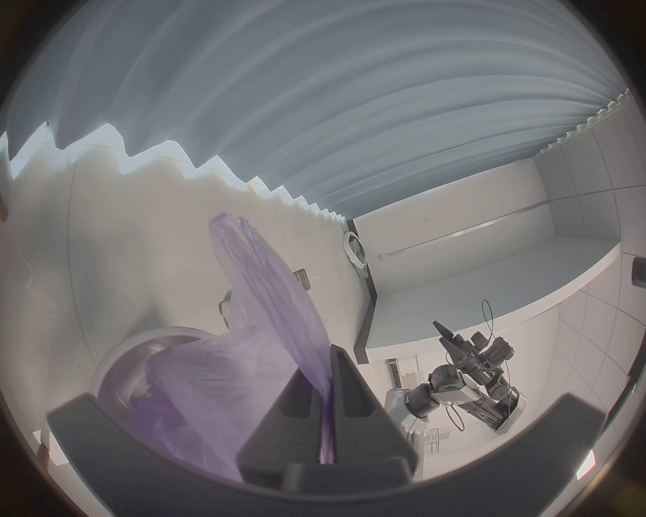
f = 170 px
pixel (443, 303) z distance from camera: 135 centimetres
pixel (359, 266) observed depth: 169 centimetres
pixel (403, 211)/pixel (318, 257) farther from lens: Pixel (403, 211)
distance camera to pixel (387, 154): 75 centimetres
